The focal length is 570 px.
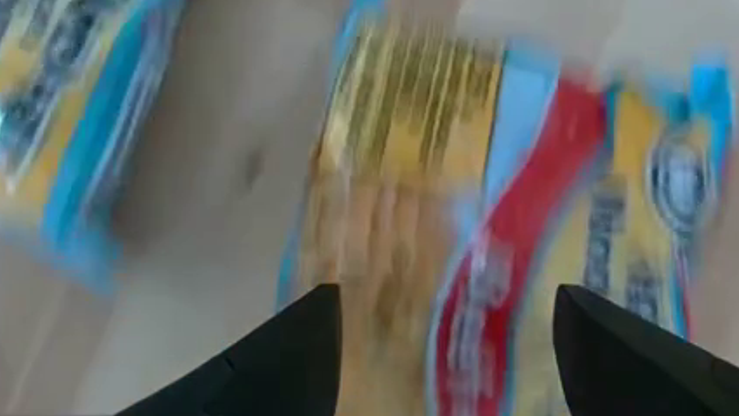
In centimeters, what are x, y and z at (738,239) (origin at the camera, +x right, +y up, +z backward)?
(11.0, -0.9, -15.9)

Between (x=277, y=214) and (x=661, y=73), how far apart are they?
0.391 feet

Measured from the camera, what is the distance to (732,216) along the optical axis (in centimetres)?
15.9

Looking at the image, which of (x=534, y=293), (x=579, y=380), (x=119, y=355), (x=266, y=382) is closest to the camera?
(x=266, y=382)

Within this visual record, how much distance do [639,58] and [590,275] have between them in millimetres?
81

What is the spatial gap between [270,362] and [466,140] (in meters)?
0.061

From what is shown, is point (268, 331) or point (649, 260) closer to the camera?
point (268, 331)

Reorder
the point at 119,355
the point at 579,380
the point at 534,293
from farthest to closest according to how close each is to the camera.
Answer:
the point at 119,355, the point at 534,293, the point at 579,380

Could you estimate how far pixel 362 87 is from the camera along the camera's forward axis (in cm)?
11.3

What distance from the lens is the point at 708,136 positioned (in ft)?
0.412

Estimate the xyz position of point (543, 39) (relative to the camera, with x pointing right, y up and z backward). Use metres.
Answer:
(0.051, 0.049, -0.159)

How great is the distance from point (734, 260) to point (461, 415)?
0.347 feet

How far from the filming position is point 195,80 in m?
0.156

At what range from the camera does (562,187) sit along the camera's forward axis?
4.48 inches

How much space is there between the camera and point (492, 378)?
111mm

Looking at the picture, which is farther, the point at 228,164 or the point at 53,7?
the point at 228,164

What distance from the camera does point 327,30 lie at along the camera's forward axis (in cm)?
15.8

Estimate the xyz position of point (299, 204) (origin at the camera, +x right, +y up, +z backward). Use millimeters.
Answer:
(-19, 1, -156)

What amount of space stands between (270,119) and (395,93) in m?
0.056

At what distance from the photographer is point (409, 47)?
0.113 metres

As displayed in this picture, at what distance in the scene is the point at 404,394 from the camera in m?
0.109

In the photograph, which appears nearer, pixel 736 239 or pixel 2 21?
pixel 2 21
